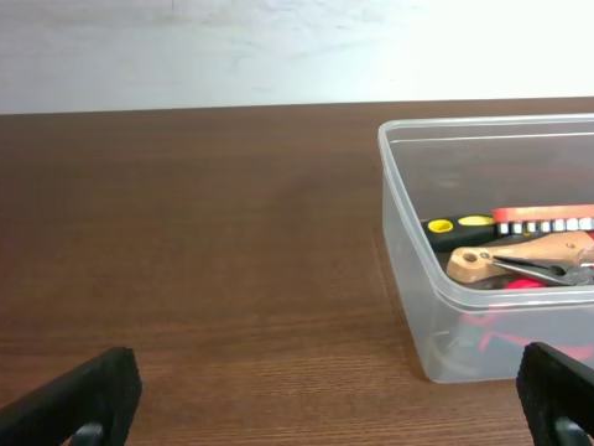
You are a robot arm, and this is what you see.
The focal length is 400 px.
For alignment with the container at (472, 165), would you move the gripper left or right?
Right
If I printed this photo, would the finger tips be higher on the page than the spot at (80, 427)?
Yes
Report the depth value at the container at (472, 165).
Approx. 0.344 meters
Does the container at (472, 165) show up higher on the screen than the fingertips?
Yes
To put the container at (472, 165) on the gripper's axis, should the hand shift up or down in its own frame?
Down
